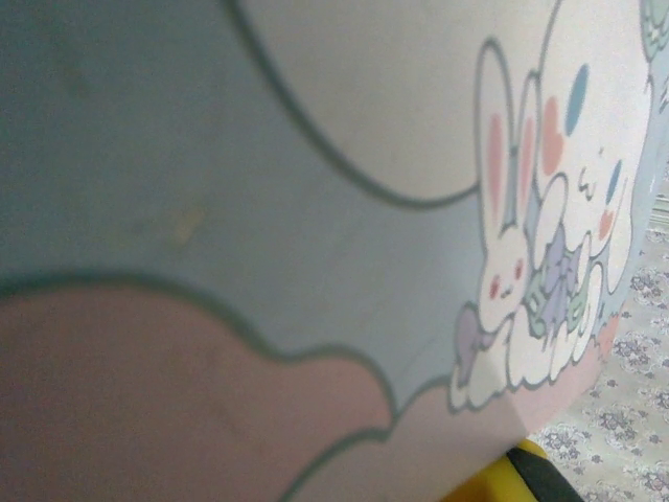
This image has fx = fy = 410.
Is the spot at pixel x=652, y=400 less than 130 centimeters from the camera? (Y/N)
Y

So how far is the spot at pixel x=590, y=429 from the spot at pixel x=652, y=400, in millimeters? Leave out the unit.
102

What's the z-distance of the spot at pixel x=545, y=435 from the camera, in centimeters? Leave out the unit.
63.1

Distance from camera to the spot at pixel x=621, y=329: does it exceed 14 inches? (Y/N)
Y

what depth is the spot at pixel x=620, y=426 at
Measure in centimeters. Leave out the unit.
61.2

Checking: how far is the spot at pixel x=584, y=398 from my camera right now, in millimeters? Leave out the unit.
637

